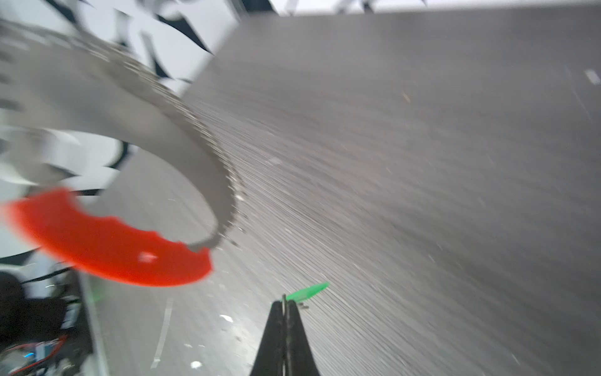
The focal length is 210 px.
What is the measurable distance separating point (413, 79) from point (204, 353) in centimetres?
43.8

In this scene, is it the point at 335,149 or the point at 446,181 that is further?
the point at 335,149

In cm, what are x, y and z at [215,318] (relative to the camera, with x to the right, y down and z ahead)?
(-9.2, 15.5, 27.2)

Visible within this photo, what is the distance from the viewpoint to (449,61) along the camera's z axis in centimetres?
28.5

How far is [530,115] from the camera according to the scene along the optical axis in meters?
0.220

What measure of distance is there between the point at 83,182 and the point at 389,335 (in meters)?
0.761

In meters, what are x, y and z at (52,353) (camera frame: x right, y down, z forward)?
(-0.393, 0.255, 0.350)

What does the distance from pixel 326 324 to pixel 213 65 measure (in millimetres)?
635

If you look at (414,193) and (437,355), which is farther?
(414,193)

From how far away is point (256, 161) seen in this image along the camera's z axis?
1.178ft

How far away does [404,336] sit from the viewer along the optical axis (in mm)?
189

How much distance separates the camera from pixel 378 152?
0.896 ft

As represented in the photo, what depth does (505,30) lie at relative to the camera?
270 millimetres

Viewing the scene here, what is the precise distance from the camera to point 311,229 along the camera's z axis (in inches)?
10.53

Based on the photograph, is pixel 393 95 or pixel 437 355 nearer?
pixel 437 355

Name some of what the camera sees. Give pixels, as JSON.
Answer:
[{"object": "red segment", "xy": [107, 251]}]

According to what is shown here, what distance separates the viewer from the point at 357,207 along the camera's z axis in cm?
25.4

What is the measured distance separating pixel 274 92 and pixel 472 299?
40.3cm
